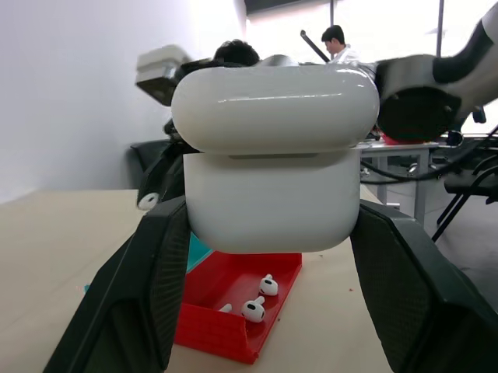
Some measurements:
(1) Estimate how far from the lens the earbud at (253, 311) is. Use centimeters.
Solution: It's roughly 27.2 centimetres from the lens.
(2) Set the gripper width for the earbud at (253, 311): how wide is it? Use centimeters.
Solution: 1.9 centimetres
